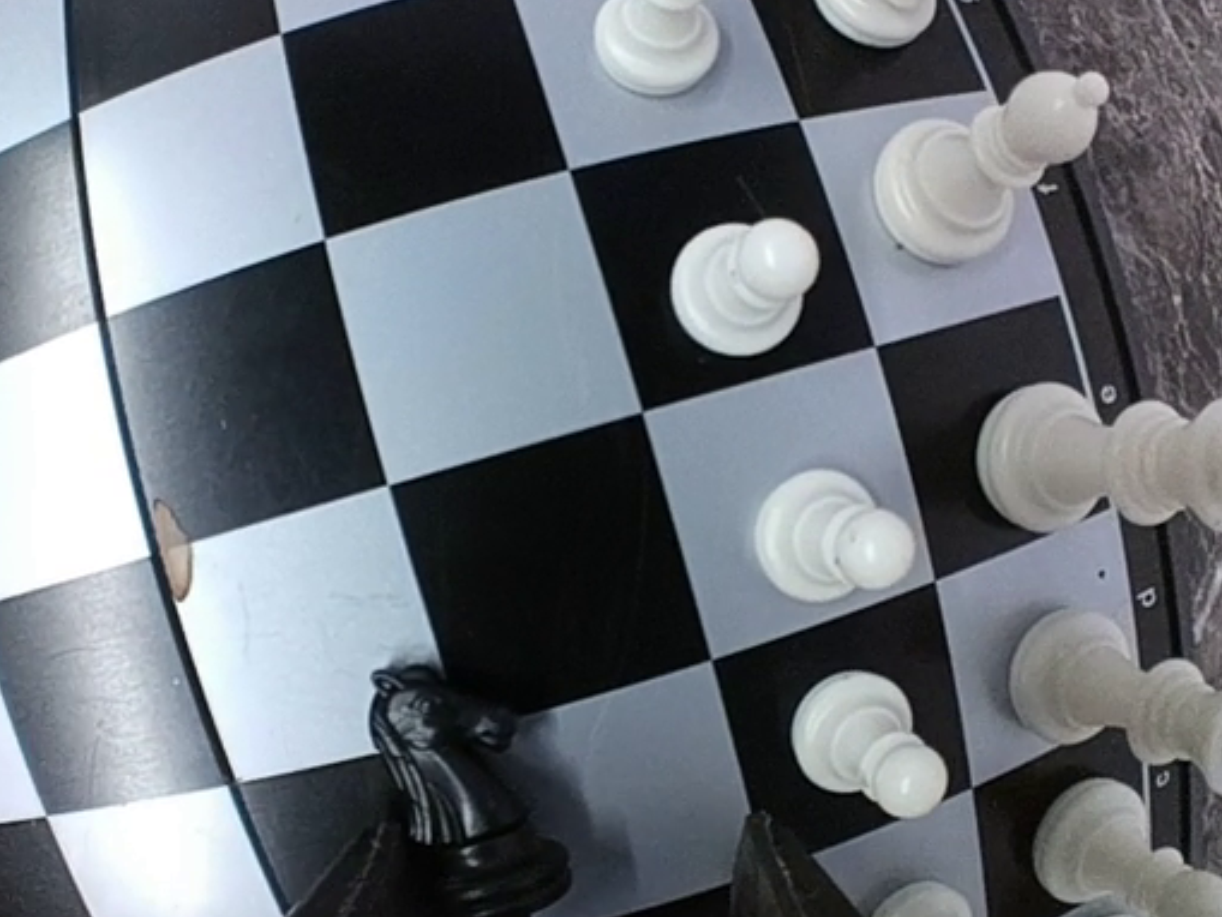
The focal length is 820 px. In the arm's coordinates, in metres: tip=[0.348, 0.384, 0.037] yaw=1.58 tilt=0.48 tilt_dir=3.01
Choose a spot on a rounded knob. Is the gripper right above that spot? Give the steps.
Rounded knob: at (776, 255)
Where the gripper would land: (574, 868)
Offset right in the picture ≈ 0.019 m
Offset up in the picture ≈ 0.070 m
Picture right, in the arm's axes = (cos(yaw), sin(yaw)) = (cos(1.58), sin(1.58)) = (-0.009, 1.000)
Picture up, in the arm's axes = (-sin(yaw), cos(yaw)) = (-1.000, -0.009)
Move = offset right · picture right + offset up · picture up = 0.019 · (-0.009, 1.000) + 0.070 · (-1.000, -0.009) = (-0.070, 0.018) m
Target = tip + move = (0.348, 0.384) + (-0.070, 0.018) = (0.278, 0.402) m
Length of the move = √((-0.070)² + 0.018²) = 0.072 m
Lined up (within 0.02 m)? 0.072 ≥ 0.02, so no
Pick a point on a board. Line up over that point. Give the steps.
Board: at (253, 219)
Where the gripper would land: (574, 868)
Offset right in the picture ≈ -0.040 m
Offset up in the picture ≈ 0.081 m
Picture right, in the arm's axes = (cos(yaw), sin(yaw)) = (cos(1.58), sin(1.58)) = (-0.009, 1.000)
Picture up, in the arm's axes = (-sin(yaw), cos(yaw)) = (-1.000, -0.009)
Move = offset right · picture right + offset up · picture up = -0.040 · (-0.009, 1.000) + 0.081 · (-1.000, -0.009) = (-0.081, -0.041) m
Target = tip + move = (0.348, 0.384) + (-0.081, -0.041) = (0.267, 0.343) m
Length of the move = √((-0.081)² + (-0.041)²) = 0.091 m
Lined up to begin with (within 0.02 m)? 0.091 ≥ 0.02, so no
